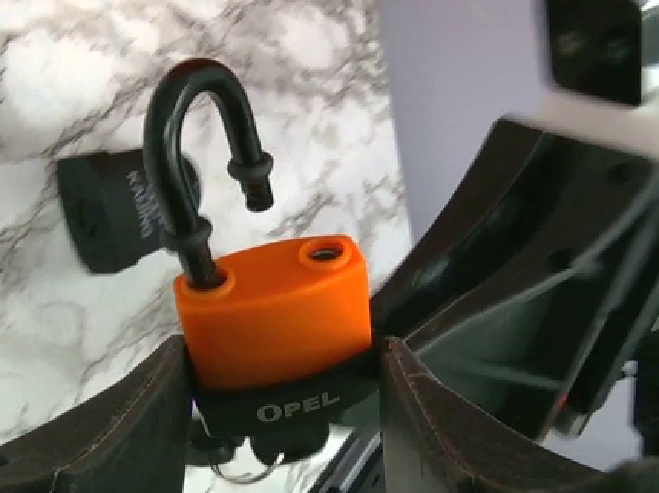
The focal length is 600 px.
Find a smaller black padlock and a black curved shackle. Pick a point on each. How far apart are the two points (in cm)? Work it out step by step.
Smaller black padlock: at (106, 193), depth ≈ 27.0 cm
Black curved shackle: at (198, 77), depth ≈ 11.5 cm
Offset across the image ≈ 7.1 cm
Depth offset = 27.0 − 11.5 = 15.5 cm
Total distance = √(offset across the image² + depth offset²) = √(7.1² + 15.5²) = 17.0 cm
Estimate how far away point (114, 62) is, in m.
0.31
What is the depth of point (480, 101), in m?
0.61
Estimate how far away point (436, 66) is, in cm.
61.4
